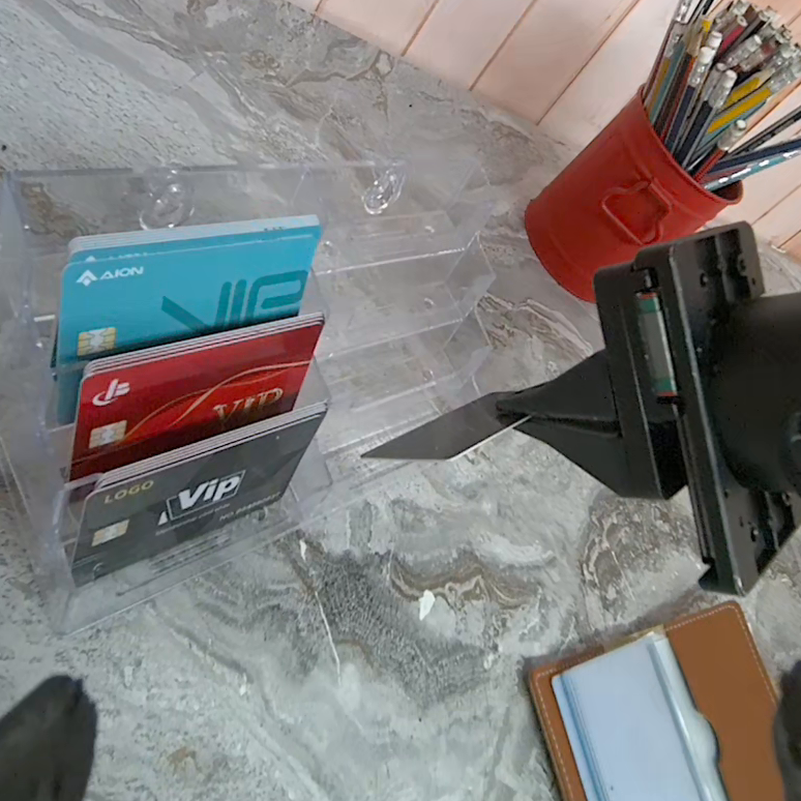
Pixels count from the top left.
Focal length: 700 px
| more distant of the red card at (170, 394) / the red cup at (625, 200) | red cup |
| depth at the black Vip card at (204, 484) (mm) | 242 |
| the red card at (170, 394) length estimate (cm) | 8.1 |
